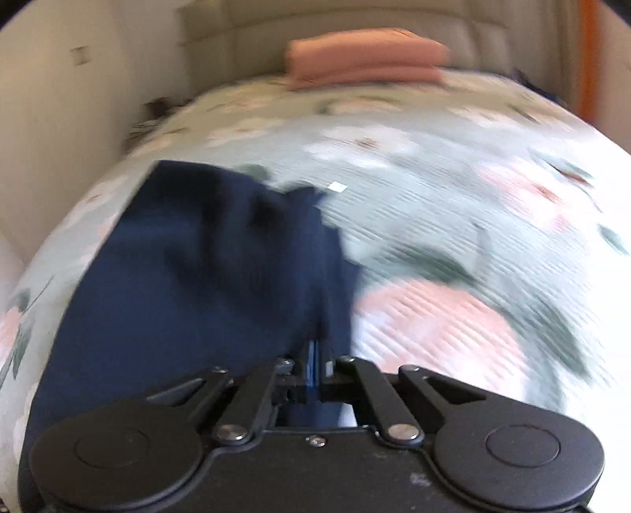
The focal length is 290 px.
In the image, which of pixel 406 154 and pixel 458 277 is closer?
pixel 458 277

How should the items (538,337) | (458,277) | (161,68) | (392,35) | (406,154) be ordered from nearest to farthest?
(538,337)
(458,277)
(406,154)
(392,35)
(161,68)

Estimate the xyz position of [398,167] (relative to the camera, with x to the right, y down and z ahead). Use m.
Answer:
(0.120, -0.162, 0.407)

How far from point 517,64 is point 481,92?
1.014 metres

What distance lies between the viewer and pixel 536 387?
0.168 meters

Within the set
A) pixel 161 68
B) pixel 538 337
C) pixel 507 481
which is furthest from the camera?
pixel 161 68

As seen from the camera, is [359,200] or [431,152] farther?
[431,152]

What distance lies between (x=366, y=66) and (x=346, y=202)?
2.764ft

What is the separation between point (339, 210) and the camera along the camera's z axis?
13.50 inches

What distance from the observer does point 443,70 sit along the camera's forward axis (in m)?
1.169

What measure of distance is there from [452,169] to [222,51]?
1460mm

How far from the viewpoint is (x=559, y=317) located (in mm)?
203

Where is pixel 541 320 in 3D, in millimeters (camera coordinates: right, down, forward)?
(199, 39, 205)

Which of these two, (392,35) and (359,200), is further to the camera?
(392,35)

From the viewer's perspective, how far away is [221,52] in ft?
3.812

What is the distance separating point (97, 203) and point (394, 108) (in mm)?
746

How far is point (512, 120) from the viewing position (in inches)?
23.23

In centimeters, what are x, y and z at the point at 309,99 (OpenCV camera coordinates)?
(-2.5, -53.5, 77.6)

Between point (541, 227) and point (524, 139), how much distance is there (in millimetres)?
371

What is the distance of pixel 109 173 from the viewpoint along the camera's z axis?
0.640 metres

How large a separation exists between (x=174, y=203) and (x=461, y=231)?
294 mm

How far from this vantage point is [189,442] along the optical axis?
1.97 inches

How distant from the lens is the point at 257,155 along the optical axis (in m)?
0.505
